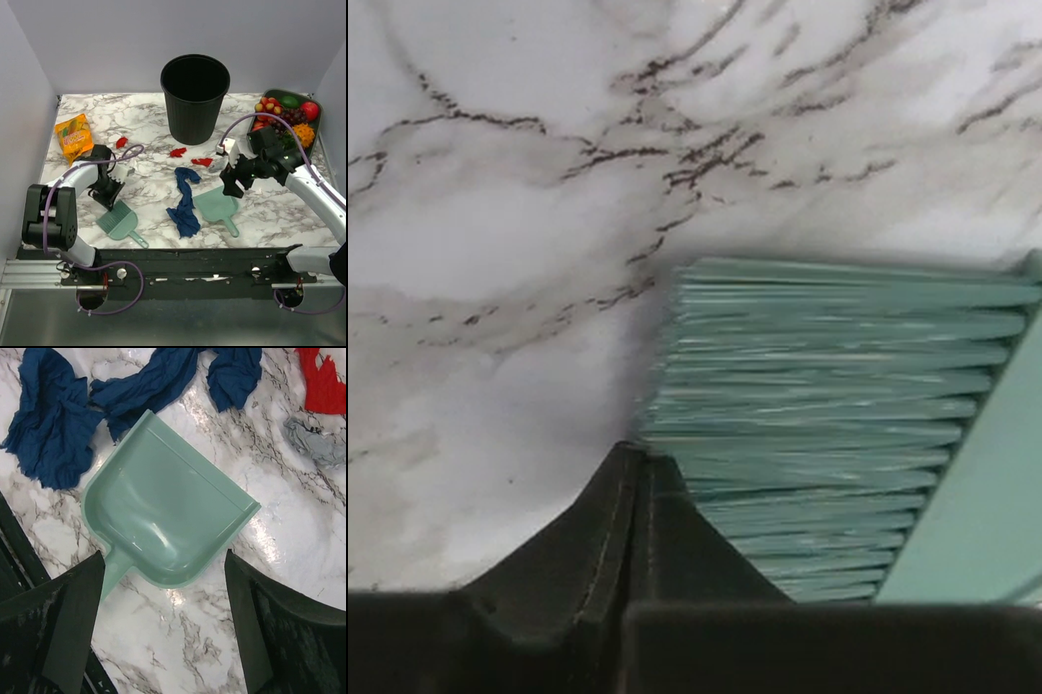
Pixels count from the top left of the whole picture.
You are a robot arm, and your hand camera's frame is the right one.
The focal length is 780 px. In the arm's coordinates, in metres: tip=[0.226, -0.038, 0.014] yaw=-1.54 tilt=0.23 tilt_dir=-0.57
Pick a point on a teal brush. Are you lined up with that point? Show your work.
Teal brush: at (870, 434)
Spot straight below the gripper: (640, 447)
Error right in the picture ≈ 0.044 m
Error up in the picture ≈ 0.004 m
Picture right, in the arm's axes = (cos(yaw), sin(yaw)) = (cos(-1.54), sin(-1.54)) = (0.031, -1.000)
Picture up, in the arm's axes = (-sin(yaw), cos(yaw)) = (1.000, 0.031)
Move = error right × picture right + error up × picture up = 0.044 × (0.031, -1.000) + 0.004 × (1.000, 0.031) = (0.005, -0.044) m
New position = tip + move = (0.226, -0.038) + (0.005, -0.044) = (0.231, -0.082) m
Distance to move = √(0.005² + (-0.044)²) = 0.044 m
Lined up (within 0.02 m)? 0.044 ≥ 0.02, so no
